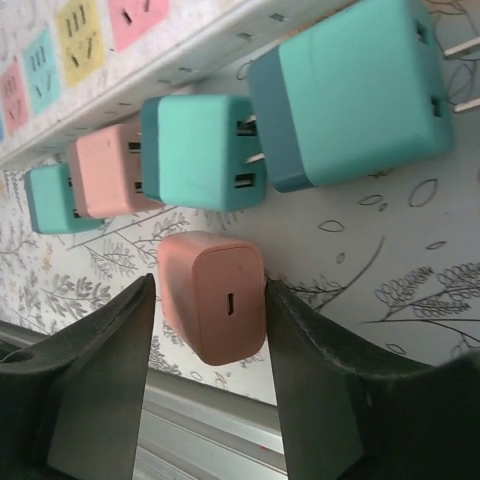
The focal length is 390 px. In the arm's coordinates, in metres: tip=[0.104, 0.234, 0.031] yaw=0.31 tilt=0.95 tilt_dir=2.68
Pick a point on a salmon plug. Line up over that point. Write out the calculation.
Salmon plug: at (217, 301)
Spot straight below the gripper: (209, 288)
Error right in the image ≈ 0.016 m
Error up in the image ≈ 0.003 m
Image right, in the arm's axes = (cos(yaw), sin(yaw)) = (cos(0.31), sin(0.31)) = (0.952, 0.305)
Image up, in the arm's axes = (-sin(yaw), cos(yaw)) = (-0.305, 0.952)
Move = error right × image right + error up × image up = 0.016 × (0.952, 0.305) + 0.003 × (-0.305, 0.952) = (0.014, 0.008) m
Goal = tip + move = (0.104, 0.234) + (0.014, 0.008) = (0.118, 0.242) m
Distance to move = √(0.014² + 0.008²) = 0.016 m
Lined up before the move (within 0.02 m)? 0.016 < 0.02, so yes
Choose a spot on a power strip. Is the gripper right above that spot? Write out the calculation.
Power strip: at (193, 41)
Spot straight below the gripper: (209, 288)
Error right in the image ≈ -0.003 m
Error up in the image ≈ 0.086 m
Image right, in the arm's axes = (cos(yaw), sin(yaw)) = (cos(0.31), sin(0.31)) = (0.952, 0.305)
Image up, in the arm's axes = (-sin(yaw), cos(yaw)) = (-0.305, 0.952)
Move = error right × image right + error up × image up = -0.003 × (0.952, 0.305) + 0.086 × (-0.305, 0.952) = (-0.029, 0.081) m
Goal = tip + move = (0.104, 0.234) + (-0.029, 0.081) = (0.075, 0.315) m
Distance to move = √((-0.029)² + 0.081²) = 0.086 m
Lined up (within 0.02 m)? 0.086 ≥ 0.02, so no
